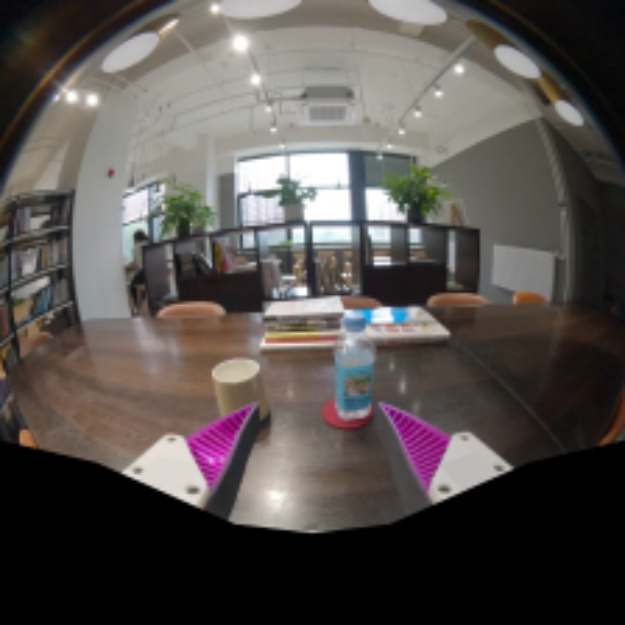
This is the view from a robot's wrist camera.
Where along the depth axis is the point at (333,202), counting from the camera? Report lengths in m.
5.972 m
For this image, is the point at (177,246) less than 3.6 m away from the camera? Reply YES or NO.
YES
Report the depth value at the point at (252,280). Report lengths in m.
1.800 m
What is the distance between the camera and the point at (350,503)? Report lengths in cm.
21.5 cm
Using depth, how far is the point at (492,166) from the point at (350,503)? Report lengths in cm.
488.6 cm
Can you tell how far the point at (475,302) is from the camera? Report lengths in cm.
105.7 cm
